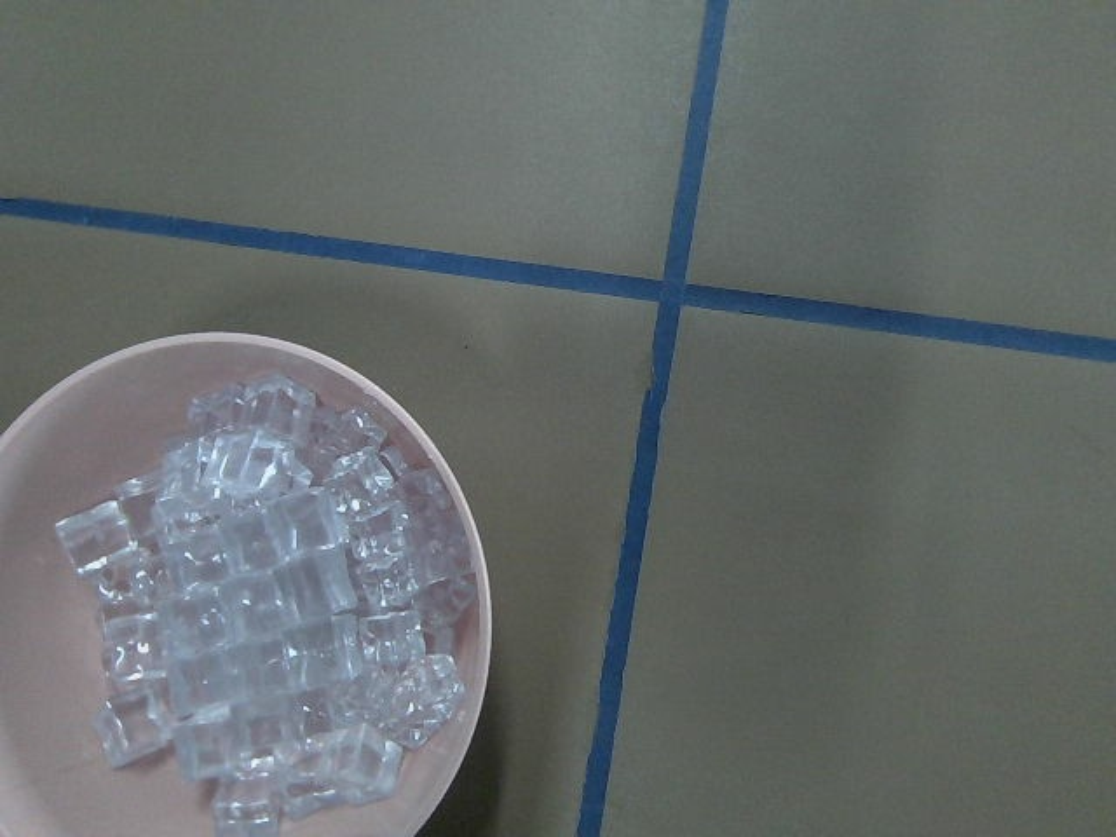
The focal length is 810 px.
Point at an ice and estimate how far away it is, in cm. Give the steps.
Location: (95, 532)
Edge pixels: (83, 511), (105, 555)
Apparent span = √((105 − 83)² + (555 − 511)²) = 49 px
Physical span ≈ 2.0 cm
Depth = focal length × physical span / apparent span = 810 × 2.0 / 49 = 33.1 cm
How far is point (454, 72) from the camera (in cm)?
38.9
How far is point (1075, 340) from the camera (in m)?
0.35
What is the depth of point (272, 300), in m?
0.39
